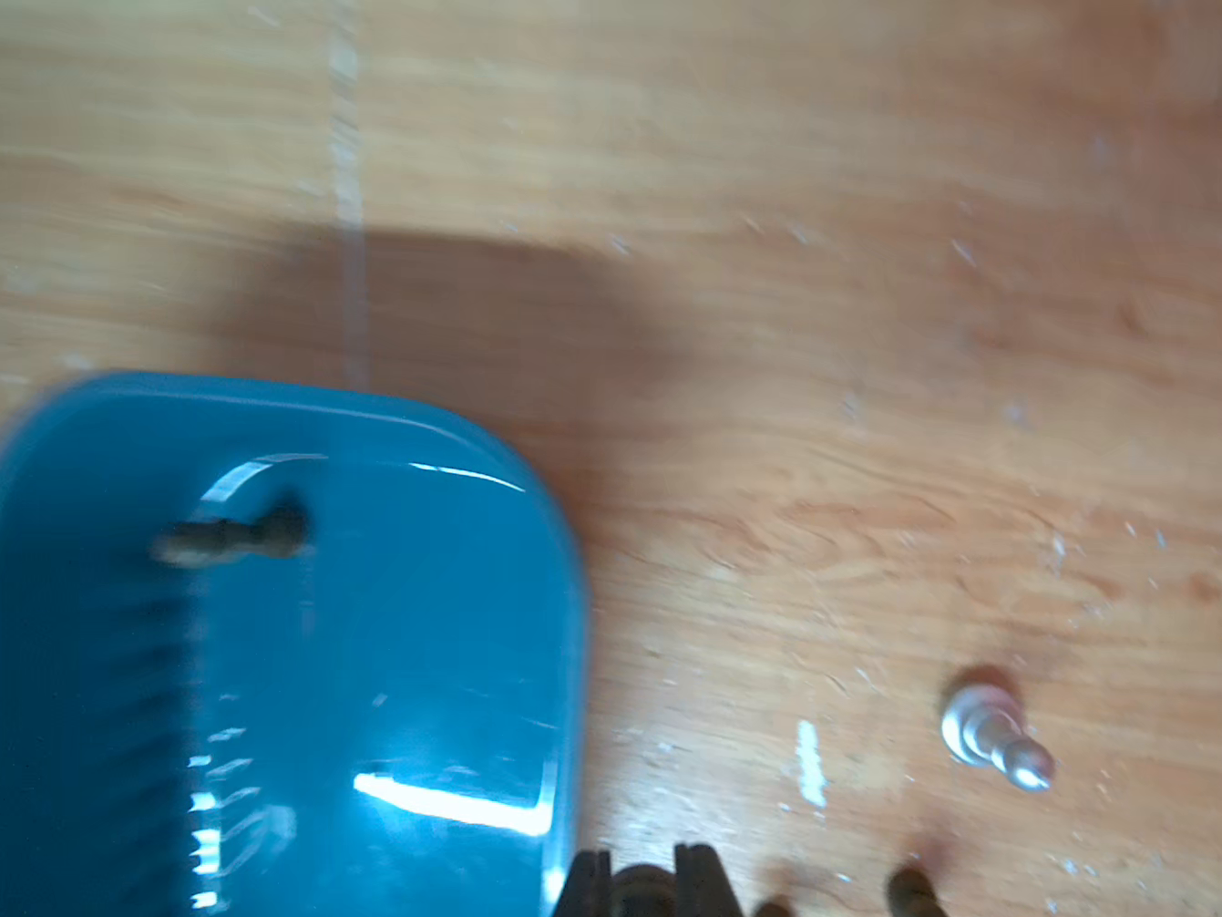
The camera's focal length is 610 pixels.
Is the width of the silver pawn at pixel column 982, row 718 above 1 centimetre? yes
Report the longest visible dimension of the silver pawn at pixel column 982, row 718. 3.3 centimetres
